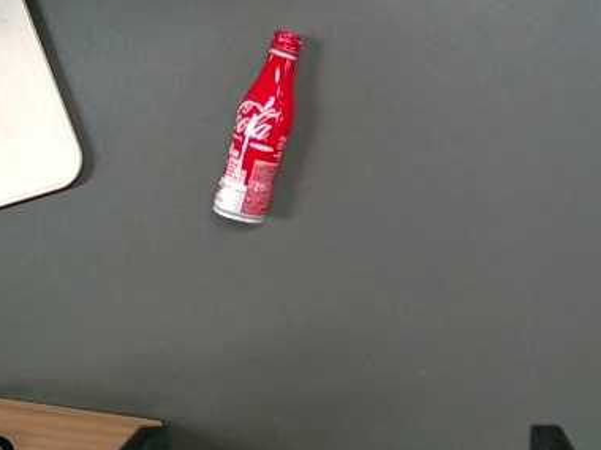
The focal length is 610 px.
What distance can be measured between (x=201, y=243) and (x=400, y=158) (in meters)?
0.221

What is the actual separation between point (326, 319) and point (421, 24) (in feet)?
1.020

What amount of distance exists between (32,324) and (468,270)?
46.3 centimetres

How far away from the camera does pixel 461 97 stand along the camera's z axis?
1.905ft

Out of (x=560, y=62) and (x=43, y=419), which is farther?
(x=43, y=419)

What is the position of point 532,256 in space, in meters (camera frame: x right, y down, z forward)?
(0.235, 0.032, 0.595)

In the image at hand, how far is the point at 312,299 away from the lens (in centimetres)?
63.5

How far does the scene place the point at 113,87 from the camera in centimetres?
63.0

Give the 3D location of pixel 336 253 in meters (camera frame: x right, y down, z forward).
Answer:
(0.037, 0.029, 0.624)

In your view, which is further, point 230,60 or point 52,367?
point 52,367

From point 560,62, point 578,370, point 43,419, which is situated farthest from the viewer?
point 43,419

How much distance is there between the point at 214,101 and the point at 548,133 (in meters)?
0.330

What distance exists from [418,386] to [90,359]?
13.75 inches

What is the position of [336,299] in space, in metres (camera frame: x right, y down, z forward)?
(0.038, 0.077, 0.631)

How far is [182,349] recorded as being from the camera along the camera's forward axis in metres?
0.663

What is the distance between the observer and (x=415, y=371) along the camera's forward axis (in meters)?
0.632

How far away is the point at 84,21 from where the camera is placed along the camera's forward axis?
62.4 cm

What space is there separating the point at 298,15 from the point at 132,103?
0.611 feet

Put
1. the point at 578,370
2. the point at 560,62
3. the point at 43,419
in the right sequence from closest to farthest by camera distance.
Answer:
the point at 560,62 < the point at 578,370 < the point at 43,419

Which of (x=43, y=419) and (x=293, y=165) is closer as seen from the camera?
(x=293, y=165)

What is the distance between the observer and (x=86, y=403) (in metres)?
0.690

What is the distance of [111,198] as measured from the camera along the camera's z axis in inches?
25.50

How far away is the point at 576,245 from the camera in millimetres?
587
